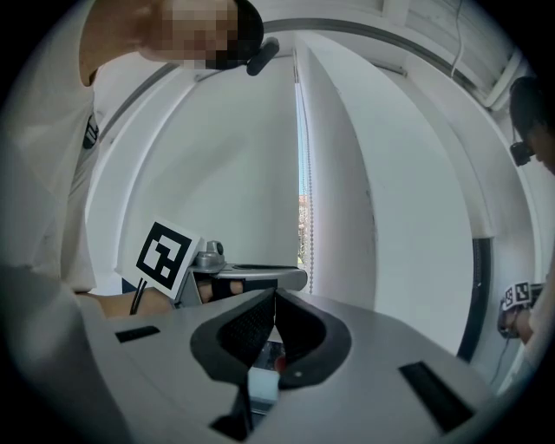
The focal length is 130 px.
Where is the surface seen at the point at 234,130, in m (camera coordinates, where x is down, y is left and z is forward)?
(-0.285, 0.135, 0.344)

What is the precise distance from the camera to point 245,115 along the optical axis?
359 mm

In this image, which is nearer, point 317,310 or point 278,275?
point 317,310

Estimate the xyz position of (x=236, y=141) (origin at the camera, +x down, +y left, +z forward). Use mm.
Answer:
(-232, 120, 329)

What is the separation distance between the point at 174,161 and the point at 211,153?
155 millimetres

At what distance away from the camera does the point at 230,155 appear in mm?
318

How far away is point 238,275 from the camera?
0.133 metres

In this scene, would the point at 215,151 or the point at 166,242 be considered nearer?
the point at 166,242

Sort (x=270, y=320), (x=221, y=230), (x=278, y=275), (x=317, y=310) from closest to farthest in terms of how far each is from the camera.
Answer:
(x=317, y=310) → (x=270, y=320) → (x=278, y=275) → (x=221, y=230)

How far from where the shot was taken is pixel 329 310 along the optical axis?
2.68 inches

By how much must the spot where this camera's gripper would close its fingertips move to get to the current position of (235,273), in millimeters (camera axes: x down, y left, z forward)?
(2, 40, 27)

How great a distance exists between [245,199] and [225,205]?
0.051 metres

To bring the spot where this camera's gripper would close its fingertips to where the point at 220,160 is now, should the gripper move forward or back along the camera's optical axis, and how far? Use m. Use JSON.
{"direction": "forward", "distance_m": 0.211}

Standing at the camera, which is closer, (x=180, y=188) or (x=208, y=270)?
(x=208, y=270)

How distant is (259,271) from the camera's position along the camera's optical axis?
14.3 centimetres

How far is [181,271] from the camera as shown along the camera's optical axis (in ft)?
0.332

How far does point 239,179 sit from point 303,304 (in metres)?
0.290

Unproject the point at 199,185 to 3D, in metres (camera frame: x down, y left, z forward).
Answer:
(-0.100, 0.206, 0.307)

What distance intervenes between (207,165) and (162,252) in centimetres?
30.0

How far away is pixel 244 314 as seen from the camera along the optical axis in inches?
2.67

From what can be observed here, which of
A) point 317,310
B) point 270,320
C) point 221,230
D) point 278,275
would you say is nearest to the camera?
point 317,310

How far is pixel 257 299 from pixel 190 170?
1.311 feet

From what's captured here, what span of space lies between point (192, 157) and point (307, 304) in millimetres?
467

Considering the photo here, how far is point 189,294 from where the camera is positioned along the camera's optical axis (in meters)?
0.099

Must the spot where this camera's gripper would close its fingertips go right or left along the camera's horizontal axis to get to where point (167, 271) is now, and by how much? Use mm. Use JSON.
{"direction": "left", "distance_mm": 99}

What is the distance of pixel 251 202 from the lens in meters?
0.277

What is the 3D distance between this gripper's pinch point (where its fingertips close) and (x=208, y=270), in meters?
0.062
